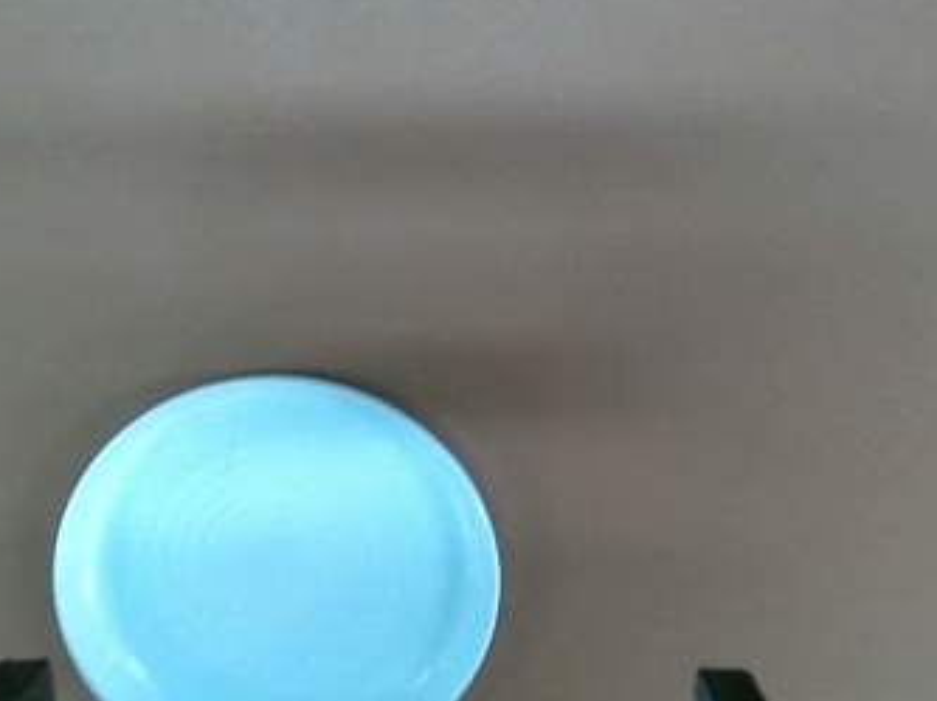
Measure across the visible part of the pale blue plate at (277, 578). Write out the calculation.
Real size ≈ 18.4 cm
Opposite edges: (54, 577), (499, 577)
Size in the image = 499 - 54 = 445 px
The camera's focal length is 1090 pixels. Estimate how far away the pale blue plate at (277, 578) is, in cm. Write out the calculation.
Depth = focal length · real size / size in the image = 1090 · 18.4 / 445 = 45.1 cm
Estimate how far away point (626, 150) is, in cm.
43.0
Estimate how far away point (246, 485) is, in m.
0.451
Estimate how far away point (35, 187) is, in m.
0.423
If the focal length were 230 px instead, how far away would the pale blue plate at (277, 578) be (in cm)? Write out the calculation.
Depth = focal length · real size / size in the image = 230 · 18.4 / 445 = 9.5 cm
